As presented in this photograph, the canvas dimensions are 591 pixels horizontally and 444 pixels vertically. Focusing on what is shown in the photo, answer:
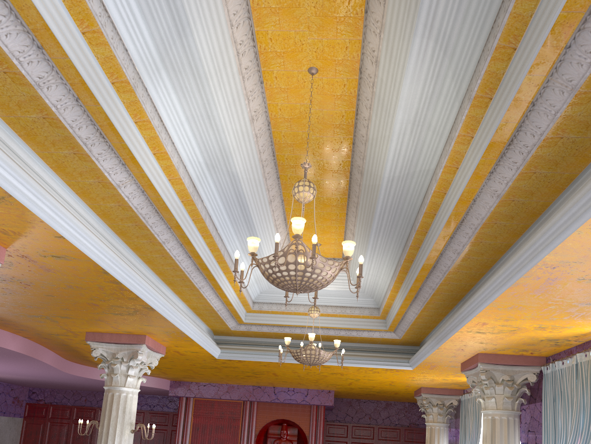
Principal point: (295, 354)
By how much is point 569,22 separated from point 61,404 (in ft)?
59.5

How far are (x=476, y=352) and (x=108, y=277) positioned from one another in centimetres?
557

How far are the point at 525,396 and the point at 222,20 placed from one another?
294 inches

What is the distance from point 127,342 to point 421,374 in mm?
5994

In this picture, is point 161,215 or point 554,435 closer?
point 161,215

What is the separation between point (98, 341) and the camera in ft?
27.3

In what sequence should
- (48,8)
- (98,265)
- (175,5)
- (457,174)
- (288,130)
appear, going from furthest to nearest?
(288,130)
(98,265)
(457,174)
(175,5)
(48,8)

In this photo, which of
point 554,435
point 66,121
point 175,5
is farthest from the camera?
point 554,435

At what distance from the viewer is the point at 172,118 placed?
4.31 metres

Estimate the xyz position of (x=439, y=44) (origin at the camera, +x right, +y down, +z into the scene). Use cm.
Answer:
(101, -217, 346)

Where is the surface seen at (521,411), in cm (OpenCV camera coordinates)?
(402, 100, 879)

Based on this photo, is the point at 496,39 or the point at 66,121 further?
the point at 66,121

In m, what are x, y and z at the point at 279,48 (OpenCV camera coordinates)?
(-0.14, -2.62, 4.23)

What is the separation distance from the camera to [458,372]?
9951mm

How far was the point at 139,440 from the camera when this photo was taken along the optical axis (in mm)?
17073

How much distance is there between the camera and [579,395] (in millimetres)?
6560

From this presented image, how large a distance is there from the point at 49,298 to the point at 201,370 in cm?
607

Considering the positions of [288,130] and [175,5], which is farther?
[288,130]

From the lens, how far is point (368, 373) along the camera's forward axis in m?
10.8

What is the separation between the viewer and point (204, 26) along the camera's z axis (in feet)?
11.7

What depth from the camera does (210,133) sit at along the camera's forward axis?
15.3 feet

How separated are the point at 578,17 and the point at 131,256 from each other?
16.5 feet

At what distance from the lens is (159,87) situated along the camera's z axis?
155 inches
